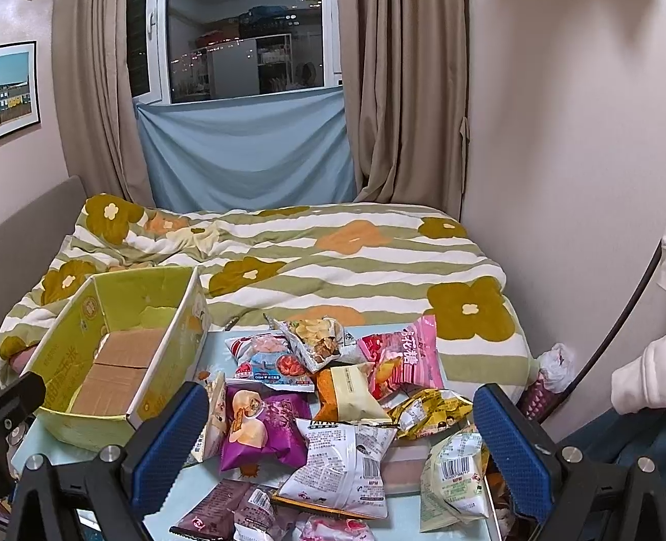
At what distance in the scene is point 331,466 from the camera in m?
0.243

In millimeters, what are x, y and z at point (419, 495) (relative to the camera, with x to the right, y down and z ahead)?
(98, 252, 278)

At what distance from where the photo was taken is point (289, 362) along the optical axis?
402mm

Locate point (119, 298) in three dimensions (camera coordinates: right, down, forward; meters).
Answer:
(-0.409, 0.045, 0.499)

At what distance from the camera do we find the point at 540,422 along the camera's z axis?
62.2 cm

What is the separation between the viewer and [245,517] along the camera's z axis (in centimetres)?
20.0

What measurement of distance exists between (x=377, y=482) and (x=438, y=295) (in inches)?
27.21

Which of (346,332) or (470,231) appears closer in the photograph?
(346,332)

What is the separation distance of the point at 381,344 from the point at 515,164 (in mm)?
984

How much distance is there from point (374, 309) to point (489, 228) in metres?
0.764

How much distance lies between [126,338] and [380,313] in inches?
24.53

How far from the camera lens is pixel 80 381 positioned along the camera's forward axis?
391mm

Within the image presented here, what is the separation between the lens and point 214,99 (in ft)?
4.648

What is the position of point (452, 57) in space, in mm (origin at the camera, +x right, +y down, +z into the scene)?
(554, -1029, 1157)

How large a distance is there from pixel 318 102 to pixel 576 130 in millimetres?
1194

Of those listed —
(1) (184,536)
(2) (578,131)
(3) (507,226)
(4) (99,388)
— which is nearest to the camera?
(1) (184,536)

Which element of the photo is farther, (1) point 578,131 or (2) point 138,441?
(1) point 578,131

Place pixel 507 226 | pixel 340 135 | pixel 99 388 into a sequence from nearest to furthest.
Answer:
1. pixel 99 388
2. pixel 507 226
3. pixel 340 135

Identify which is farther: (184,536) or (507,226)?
(507,226)

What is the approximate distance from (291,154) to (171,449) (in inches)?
65.55

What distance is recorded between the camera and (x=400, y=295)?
2.911 ft

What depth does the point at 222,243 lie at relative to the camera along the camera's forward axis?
1182mm

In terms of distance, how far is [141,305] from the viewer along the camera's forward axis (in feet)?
1.684
